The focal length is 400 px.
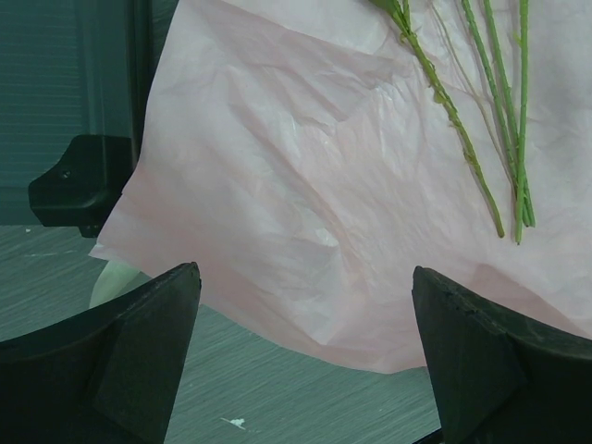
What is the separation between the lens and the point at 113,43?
0.720 ft

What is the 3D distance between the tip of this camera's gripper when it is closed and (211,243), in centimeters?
10.4

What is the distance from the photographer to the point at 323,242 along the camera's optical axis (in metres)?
0.255

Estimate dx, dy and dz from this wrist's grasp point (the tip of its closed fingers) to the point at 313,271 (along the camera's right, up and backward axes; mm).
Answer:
(8, -12, -96)

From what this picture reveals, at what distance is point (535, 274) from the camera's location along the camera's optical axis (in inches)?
14.76

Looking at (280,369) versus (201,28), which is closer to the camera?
(201,28)

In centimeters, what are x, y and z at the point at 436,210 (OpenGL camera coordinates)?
(12.5, 1.0, -35.0)

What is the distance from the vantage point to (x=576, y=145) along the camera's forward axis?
0.370 meters

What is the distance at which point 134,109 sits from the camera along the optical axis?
23.4cm

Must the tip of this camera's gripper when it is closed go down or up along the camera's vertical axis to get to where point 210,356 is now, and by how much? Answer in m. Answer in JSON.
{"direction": "down", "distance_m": 0.095}

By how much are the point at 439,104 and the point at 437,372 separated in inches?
11.05

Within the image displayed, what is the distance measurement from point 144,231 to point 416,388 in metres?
0.294

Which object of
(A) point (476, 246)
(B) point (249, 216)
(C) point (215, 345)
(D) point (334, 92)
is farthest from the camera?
(A) point (476, 246)

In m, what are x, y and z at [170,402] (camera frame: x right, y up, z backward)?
(-0.038, -0.055, -0.121)

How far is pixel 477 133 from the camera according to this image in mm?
353

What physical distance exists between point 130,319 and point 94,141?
0.511 ft

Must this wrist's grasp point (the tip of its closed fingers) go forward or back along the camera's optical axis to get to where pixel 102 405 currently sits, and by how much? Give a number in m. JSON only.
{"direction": "back", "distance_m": 0.068}

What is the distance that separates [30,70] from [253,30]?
0.512 ft

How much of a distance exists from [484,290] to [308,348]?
8.69 inches

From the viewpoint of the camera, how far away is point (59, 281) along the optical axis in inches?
12.46

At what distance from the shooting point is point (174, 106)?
9.60 inches

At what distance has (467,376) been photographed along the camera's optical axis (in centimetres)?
9.6

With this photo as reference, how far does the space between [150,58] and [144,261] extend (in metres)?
0.168

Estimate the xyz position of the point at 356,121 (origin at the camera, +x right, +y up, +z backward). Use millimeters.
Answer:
(47, 77, -305)

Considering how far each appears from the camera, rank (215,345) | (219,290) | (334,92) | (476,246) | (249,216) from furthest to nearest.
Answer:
(476,246) → (215,345) → (334,92) → (249,216) → (219,290)

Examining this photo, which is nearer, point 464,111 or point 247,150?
point 247,150

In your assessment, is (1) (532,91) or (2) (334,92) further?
(1) (532,91)
